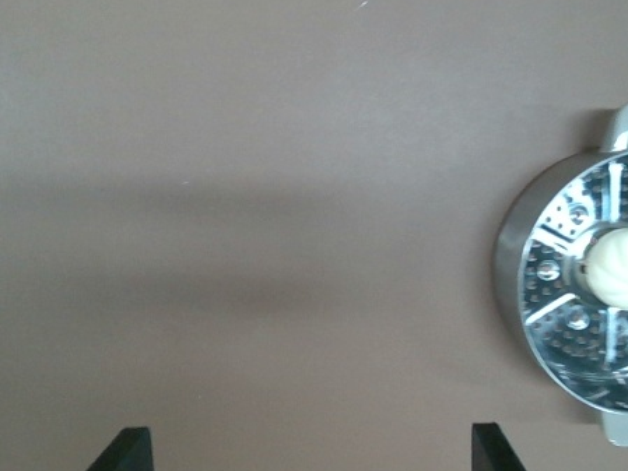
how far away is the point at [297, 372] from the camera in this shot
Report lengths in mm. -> Around 552 mm.
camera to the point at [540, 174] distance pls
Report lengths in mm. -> Around 513 mm.
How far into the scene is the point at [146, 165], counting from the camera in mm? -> Around 531 mm.
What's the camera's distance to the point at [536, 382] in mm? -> Around 543 mm.
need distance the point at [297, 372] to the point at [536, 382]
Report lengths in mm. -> Around 247 mm.
